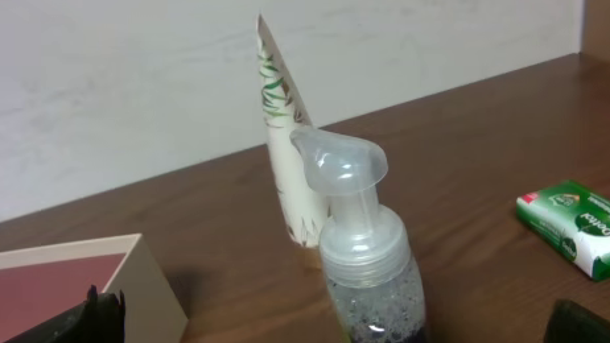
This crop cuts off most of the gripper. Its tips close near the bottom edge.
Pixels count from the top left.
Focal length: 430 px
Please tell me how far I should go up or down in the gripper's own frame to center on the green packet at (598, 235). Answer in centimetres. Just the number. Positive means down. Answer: 9.2
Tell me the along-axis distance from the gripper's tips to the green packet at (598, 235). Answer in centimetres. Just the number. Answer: 18.4
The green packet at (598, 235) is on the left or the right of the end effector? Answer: right
